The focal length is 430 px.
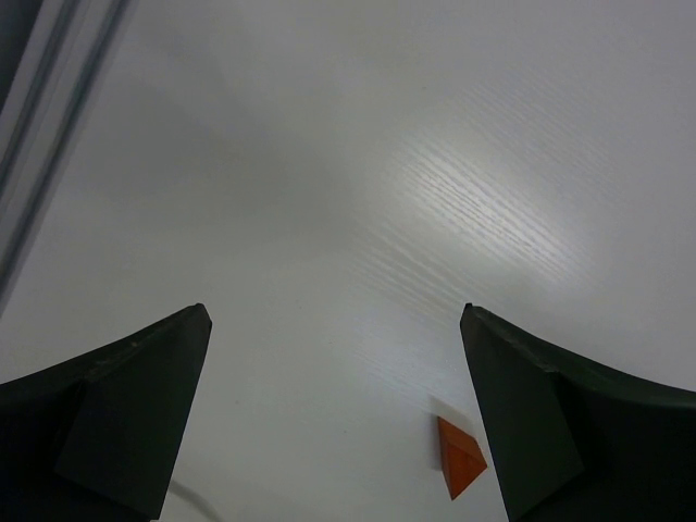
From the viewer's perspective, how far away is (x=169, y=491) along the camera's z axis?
346mm

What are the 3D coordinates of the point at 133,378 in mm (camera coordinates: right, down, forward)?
(-51, 27, 98)

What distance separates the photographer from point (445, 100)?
25.6cm

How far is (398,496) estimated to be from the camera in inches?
14.16

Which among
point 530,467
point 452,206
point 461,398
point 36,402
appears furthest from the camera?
point 461,398

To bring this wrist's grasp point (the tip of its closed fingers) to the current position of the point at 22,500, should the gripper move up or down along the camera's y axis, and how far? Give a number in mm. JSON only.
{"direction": "down", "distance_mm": 20}

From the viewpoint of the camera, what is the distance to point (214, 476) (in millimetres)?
344

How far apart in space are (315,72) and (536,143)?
5.64 inches

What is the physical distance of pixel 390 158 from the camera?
0.266 metres

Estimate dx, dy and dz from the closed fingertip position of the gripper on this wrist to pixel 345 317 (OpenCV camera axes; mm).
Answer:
(2, 21, 152)

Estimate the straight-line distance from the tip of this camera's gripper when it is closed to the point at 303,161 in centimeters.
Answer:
14.2

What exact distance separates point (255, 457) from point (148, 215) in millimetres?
205

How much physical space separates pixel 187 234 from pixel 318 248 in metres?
0.085

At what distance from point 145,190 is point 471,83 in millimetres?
211

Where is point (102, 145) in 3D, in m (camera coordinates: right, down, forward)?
(-0.151, -0.070, 0.255)

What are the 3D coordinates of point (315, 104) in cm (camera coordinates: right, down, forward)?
(-2.2, -9.3, 25.4)

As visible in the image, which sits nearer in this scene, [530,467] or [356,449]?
[530,467]

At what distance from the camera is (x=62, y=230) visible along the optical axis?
27.1 centimetres

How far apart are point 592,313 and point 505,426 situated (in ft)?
0.803

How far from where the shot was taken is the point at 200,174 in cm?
26.4

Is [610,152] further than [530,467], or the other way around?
[610,152]

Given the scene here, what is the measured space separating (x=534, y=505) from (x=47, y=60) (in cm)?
31.4

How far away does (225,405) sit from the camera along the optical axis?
32.1 cm

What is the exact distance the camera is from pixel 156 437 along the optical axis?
10.9 cm

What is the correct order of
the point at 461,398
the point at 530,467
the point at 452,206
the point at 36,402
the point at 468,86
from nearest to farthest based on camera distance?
the point at 36,402 → the point at 530,467 → the point at 468,86 → the point at 452,206 → the point at 461,398

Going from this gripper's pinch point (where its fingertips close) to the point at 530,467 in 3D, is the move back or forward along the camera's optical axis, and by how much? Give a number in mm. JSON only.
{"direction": "back", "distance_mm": 57}
